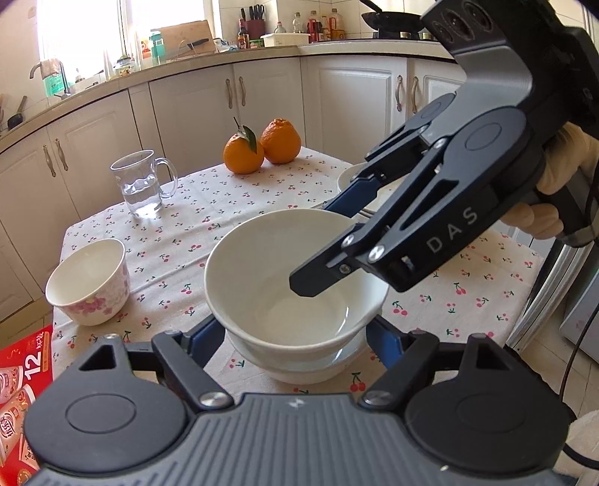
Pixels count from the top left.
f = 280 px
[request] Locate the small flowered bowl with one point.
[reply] (89, 282)
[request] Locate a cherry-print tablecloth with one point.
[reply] (210, 209)
